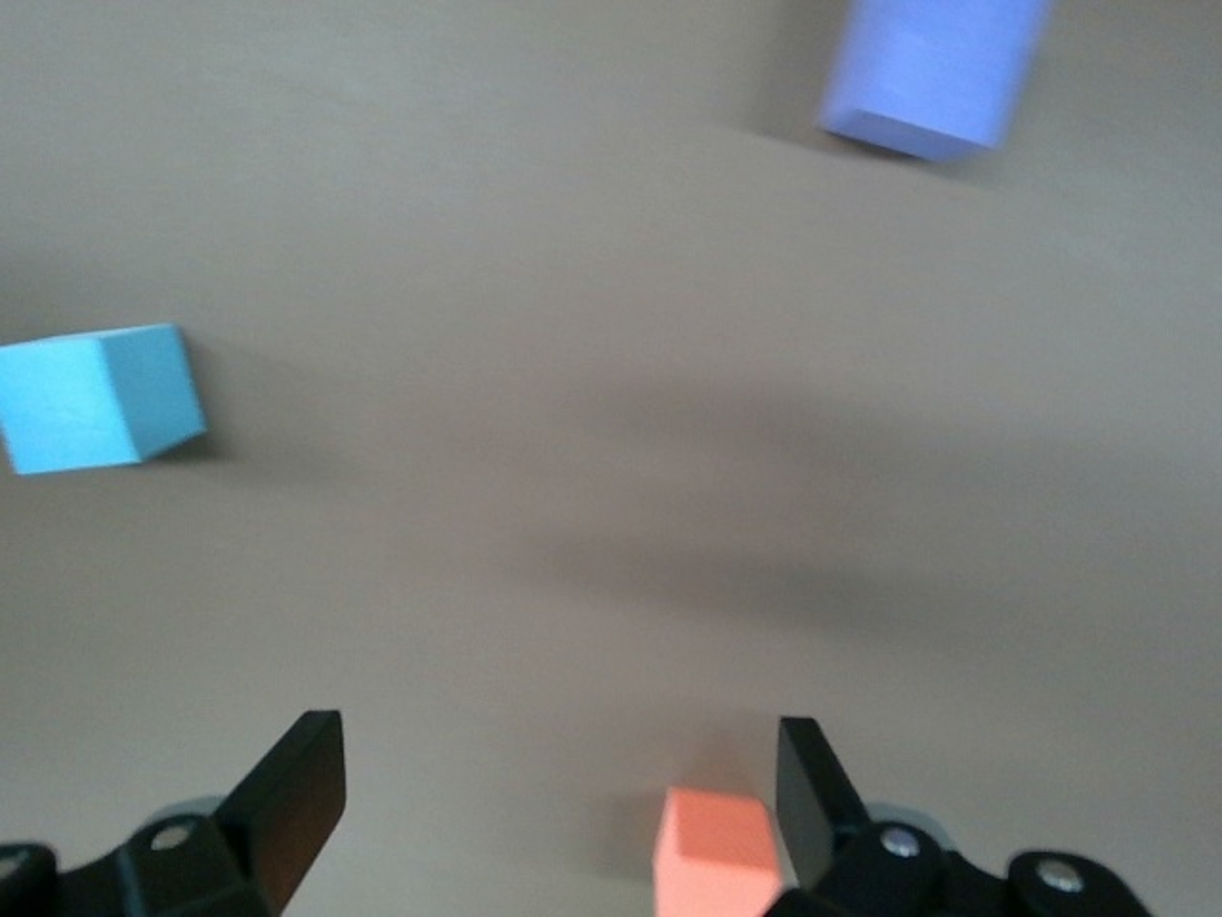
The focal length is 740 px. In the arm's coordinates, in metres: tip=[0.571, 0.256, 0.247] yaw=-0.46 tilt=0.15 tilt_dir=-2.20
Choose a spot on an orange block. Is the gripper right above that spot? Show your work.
Orange block: pixel (715, 854)
Spot straight below the gripper: (602, 448)
Error right in the image ~ 0.064 m
Error up in the image ~ -0.233 m
Image right, in the arm's axes = (cos(yaw), sin(yaw)) = (cos(-0.46), sin(-0.46)) = (0.896, -0.444)
Image up, in the arm's axes = (-sin(yaw), cos(yaw)) = (0.444, 0.896)
Move = error right * image right + error up * image up = 0.064 * (0.896, -0.444) + (-0.233) * (0.444, 0.896) = (-0.046, -0.237) m
Goal = tip + move = (0.571, 0.256) + (-0.046, -0.237) = (0.525, 0.019) m
Distance to move = sqrt((-0.046)**2 + (-0.237)**2) = 0.241 m
Lined up (within 0.02 m)? 0.241 >= 0.02, so no
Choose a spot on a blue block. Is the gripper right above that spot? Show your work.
Blue block: pixel (96, 400)
Spot straight below the gripper: (602, 448)
Error right in the image ~ -0.232 m
Error up in the image ~ 0.041 m
Image right, in the arm's axes = (cos(yaw), sin(yaw)) = (cos(-0.46), sin(-0.46)) = (0.896, -0.444)
Image up, in the arm's axes = (-sin(yaw), cos(yaw)) = (0.444, 0.896)
Move = error right * image right + error up * image up = -0.232 * (0.896, -0.444) + 0.041 * (0.444, 0.896) = (-0.190, 0.140) m
Goal = tip + move = (0.571, 0.256) + (-0.190, 0.140) = (0.381, 0.396) m
Distance to move = sqrt((-0.190)**2 + 0.140**2) = 0.236 m
Lined up (within 0.02 m)? 0.236 >= 0.02, so no
